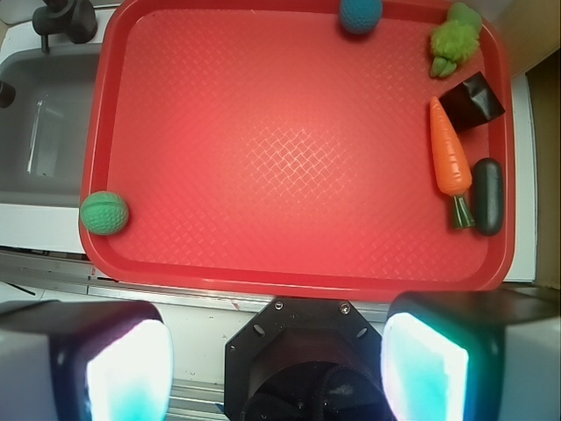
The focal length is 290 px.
What's the camera's distance to pixel (460, 23) (cm)? Answer: roughly 25.1cm
What depth would a depth sensor at the camera report for pixel (544, 101) (cm)? Answer: roughly 25.9cm
From the viewpoint of this shot, is pixel (225, 147) under 37cm away? (yes/no) Answer: yes
Measure the straight-line distance from pixel (521, 154) to pixel (207, 244). (in cm) Answer: roughly 32.7cm
How far do you reckon pixel (541, 172) is from pixel (460, 23) (cm)? Answer: roughly 16.9cm
Any idea how far pixel (70, 270) is from pixel (225, 147) (cm)? Answer: roughly 19.4cm
